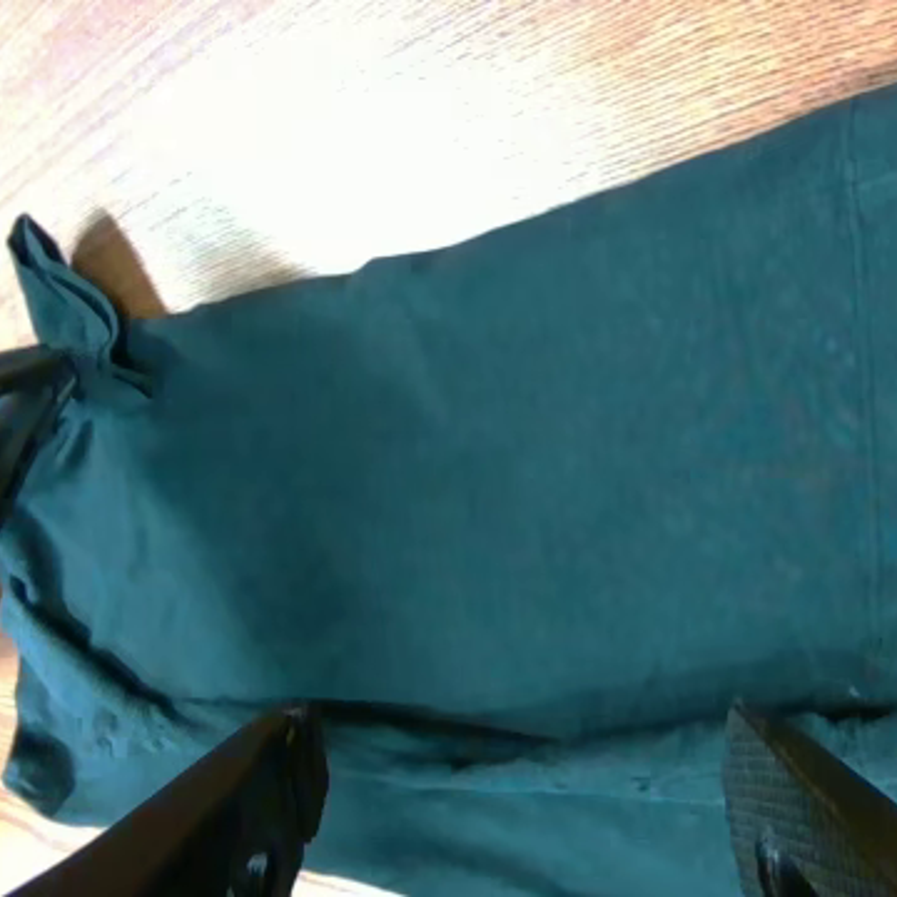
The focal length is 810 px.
[request] I'd like the distance from the camera to the garment at (556, 427). Report lengths in centimeters. Return JSON.
[reply] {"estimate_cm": 26.7}
[request] What lateral offset separates the garment at (556, 427) from the gripper's fingertips, in centimeters? Return JSON. Use signs: + is right.
[reply] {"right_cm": 1.0}
